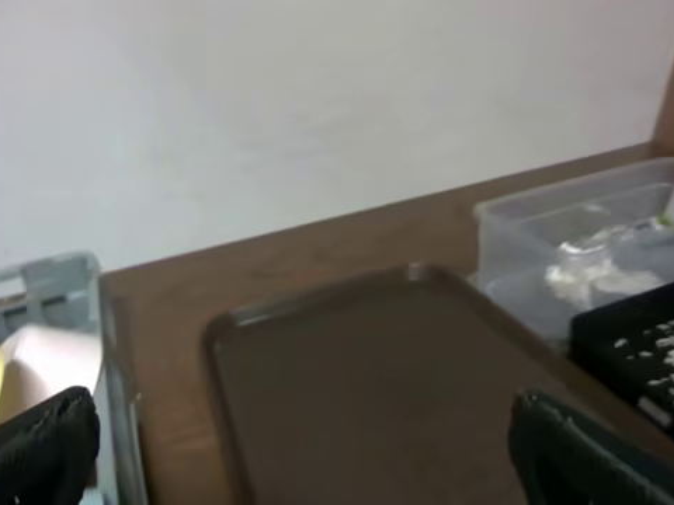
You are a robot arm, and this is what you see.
depth to the spot at [35, 236]: 21 inches.
farther item, the spot at [325, 220] vs the spot at [619, 341]: The spot at [325, 220].
depth reading for the spot at [24, 202]: 21 inches.
the spot at [176, 477]/the spot at [118, 73] farther from lens: The spot at [118, 73].
the spot at [619, 341] to the spot at [325, 220] straight line: 16 inches.
